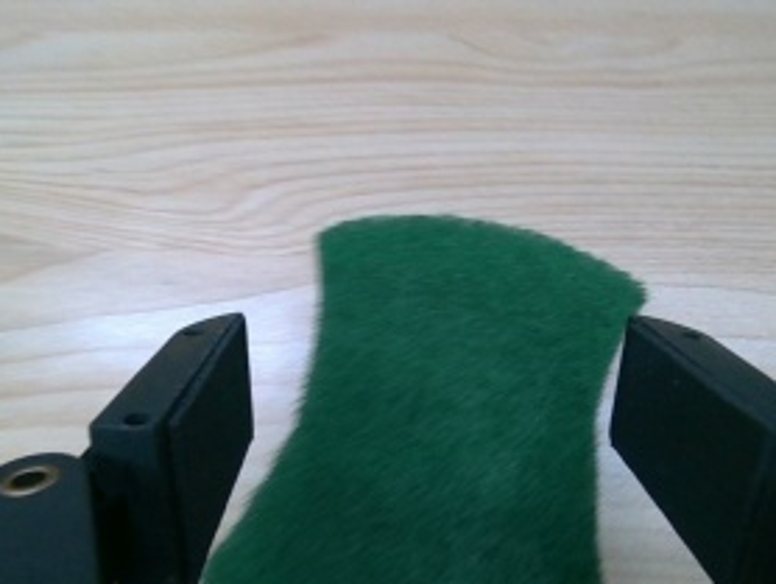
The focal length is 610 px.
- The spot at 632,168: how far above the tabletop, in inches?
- 0.0 inches
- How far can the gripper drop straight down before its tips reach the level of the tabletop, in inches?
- 1.5 inches
